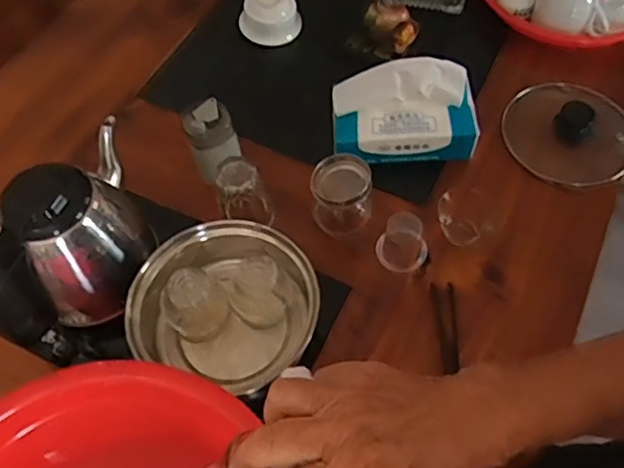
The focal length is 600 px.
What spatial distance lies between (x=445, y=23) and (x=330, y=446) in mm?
688

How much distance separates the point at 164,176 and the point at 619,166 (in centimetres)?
51.7

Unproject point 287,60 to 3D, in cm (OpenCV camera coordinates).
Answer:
(-3.2, -22.9, 79.1)

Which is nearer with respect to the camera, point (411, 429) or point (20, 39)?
point (411, 429)

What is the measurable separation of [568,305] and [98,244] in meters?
0.468

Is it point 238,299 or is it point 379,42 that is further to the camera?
point 379,42

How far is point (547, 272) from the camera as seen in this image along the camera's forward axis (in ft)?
2.064

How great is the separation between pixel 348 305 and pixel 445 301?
0.098 metres

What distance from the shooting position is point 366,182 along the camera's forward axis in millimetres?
614

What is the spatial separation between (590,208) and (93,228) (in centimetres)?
51.7

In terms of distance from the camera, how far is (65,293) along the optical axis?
56.2 cm

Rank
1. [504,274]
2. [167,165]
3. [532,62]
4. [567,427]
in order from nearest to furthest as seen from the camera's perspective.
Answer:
[567,427] < [504,274] < [167,165] < [532,62]

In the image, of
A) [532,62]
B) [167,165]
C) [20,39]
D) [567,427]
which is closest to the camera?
[567,427]

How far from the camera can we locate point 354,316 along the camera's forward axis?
0.603 metres

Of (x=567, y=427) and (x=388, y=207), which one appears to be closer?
(x=567, y=427)

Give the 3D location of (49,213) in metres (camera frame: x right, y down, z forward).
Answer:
(-0.223, -0.017, 0.519)

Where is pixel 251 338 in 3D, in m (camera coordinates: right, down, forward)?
(-0.057, 0.098, 0.571)

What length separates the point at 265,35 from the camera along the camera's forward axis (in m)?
0.812

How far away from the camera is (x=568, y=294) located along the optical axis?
622mm

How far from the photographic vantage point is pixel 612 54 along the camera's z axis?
2.480 feet

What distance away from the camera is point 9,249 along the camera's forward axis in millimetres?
505

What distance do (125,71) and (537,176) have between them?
521 mm

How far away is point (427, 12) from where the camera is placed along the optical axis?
2.719 ft
